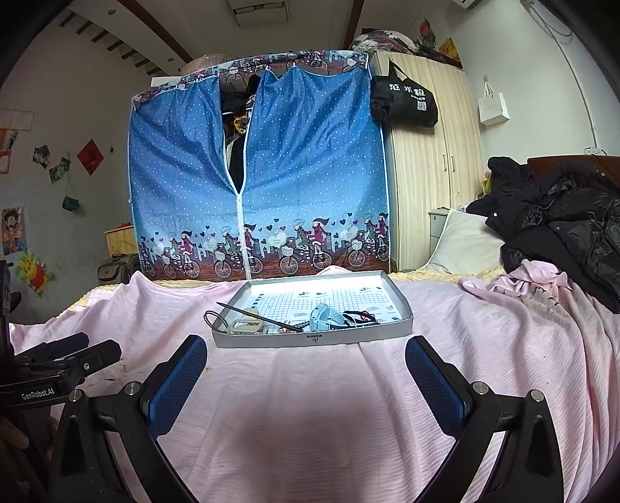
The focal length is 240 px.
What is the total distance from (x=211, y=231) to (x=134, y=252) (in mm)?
766

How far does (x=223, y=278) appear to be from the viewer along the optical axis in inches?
49.76

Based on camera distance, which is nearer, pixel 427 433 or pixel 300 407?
pixel 427 433

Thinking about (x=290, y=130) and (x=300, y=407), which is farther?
(x=290, y=130)

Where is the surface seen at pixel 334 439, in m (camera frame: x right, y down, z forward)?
(0.028, 0.169, 0.192)

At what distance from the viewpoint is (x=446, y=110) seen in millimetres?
1027

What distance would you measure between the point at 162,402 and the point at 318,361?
0.29m

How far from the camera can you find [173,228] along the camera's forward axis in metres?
1.19

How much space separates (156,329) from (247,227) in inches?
32.56

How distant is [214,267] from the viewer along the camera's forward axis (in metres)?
1.25

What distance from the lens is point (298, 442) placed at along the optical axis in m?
0.19

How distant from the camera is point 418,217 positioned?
122.6 cm

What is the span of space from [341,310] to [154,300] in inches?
20.01

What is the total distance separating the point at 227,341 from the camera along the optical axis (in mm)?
380

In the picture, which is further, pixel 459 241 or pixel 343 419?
pixel 459 241

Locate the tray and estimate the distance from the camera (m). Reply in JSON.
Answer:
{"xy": [314, 341], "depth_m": 0.367}

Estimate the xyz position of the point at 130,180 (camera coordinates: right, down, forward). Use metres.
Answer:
(-1.122, -0.569, 1.137)

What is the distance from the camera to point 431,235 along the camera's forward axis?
1237 mm

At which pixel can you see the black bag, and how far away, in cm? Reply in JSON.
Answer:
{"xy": [405, 103], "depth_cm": 90.0}
